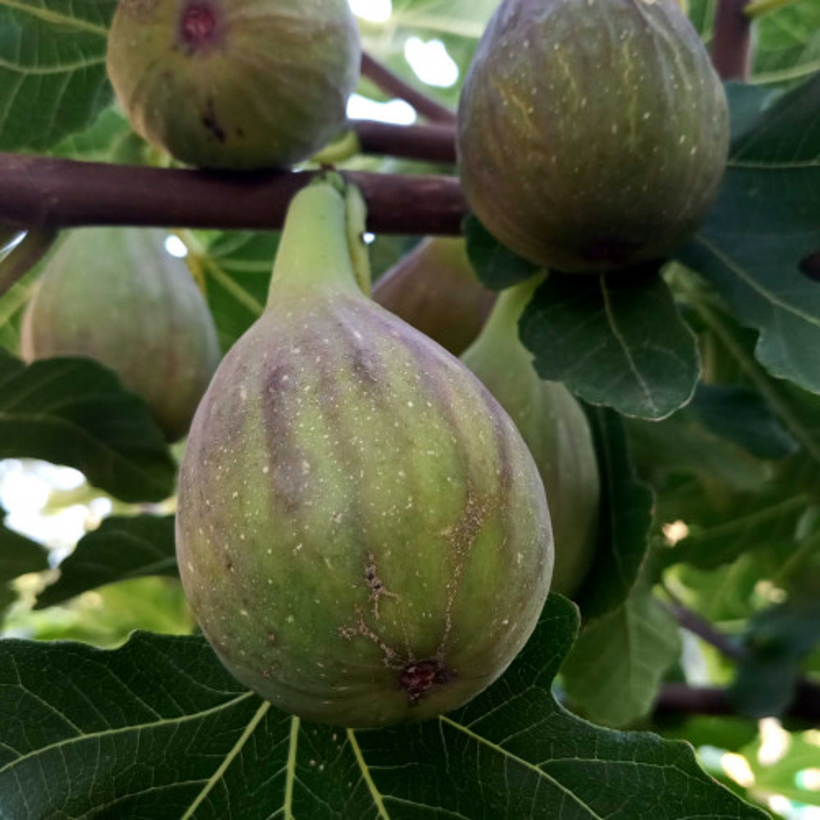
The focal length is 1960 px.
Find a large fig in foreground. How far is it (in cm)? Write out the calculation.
Pixel: (355, 502)
Edges: (291, 207), (404, 719)
Size in the image = √((404 - 291)² + (719 - 207)²) = 524 px
True size ≈ 6.2 cm
Depth = focal length × true size / size in the image = 1960 × 6.2 / 524 = 23.2 cm
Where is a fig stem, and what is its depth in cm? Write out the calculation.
Pixel: (314, 241)
Edges: (304, 287), (328, 179)
Size in the image = √((328 - 304)² + (287 - 179)²) = 111 px
True size ≈ 1.6 cm
Depth = focal length × true size / size in the image = 1960 × 1.6 / 111 = 28.3 cm
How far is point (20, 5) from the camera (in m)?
0.330
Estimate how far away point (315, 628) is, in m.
0.229
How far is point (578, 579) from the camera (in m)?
0.310
